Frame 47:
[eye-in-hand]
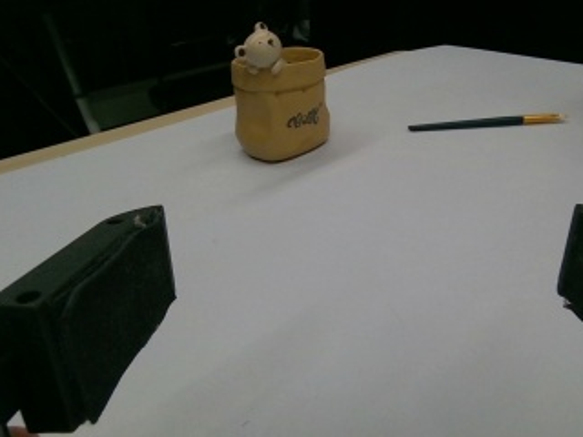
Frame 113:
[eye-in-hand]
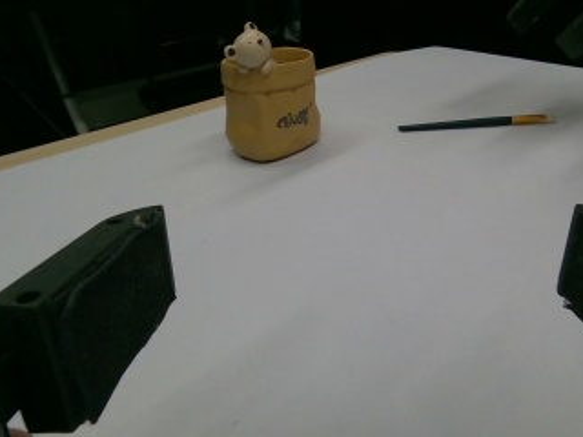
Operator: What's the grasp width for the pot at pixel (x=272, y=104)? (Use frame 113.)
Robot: Close to 0.073 m.
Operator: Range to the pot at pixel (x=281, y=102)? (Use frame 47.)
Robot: It's about 0.312 m away.
